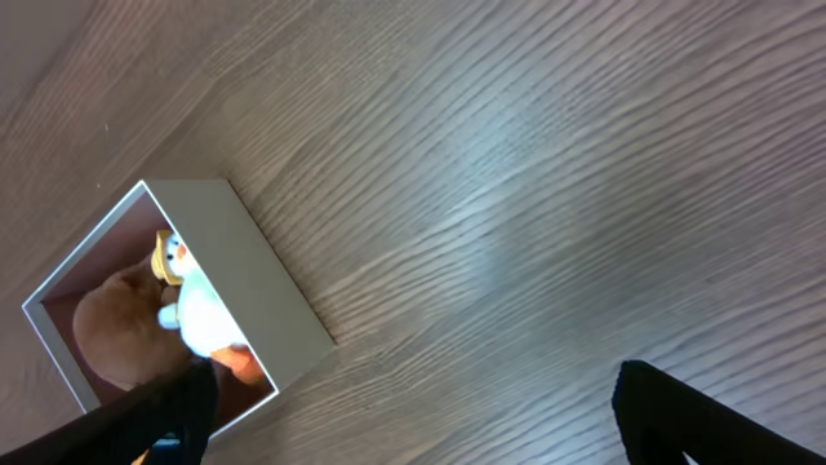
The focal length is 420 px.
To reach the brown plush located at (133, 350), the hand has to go left.
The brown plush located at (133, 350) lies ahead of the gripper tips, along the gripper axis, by 21.5 centimetres.
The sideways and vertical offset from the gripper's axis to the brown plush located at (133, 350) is 24.4 centimetres left and 17.7 centimetres down.
